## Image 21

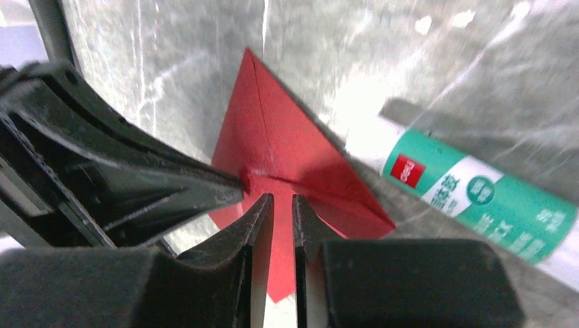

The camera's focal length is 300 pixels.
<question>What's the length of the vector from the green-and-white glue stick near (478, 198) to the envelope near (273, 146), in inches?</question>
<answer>roughly 4.0 inches</answer>
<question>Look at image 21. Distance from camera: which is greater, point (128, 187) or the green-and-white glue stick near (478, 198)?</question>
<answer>point (128, 187)</answer>
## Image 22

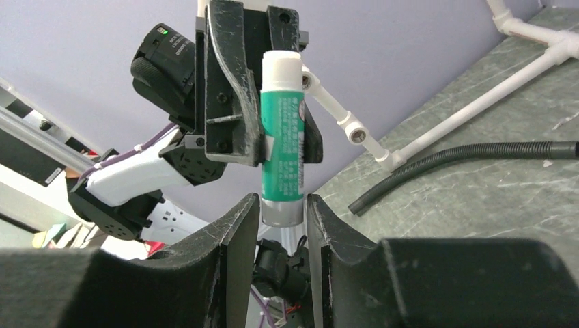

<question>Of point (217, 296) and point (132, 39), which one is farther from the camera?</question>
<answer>point (132, 39)</answer>
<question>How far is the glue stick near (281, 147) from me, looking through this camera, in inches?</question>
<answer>roughly 5.0 inches</answer>
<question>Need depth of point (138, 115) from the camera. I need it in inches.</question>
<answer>roughly 28.8 inches</answer>
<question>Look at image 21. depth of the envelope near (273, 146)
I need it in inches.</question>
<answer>roughly 6.3 inches</answer>
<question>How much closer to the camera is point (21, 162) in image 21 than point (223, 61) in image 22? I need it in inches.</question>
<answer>1.7 inches</answer>
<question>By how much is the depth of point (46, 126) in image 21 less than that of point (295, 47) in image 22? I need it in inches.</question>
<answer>2.8 inches</answer>
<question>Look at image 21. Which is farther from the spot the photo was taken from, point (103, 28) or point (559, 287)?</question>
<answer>point (103, 28)</answer>
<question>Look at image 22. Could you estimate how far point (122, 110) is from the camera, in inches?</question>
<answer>roughly 28.5 inches</answer>
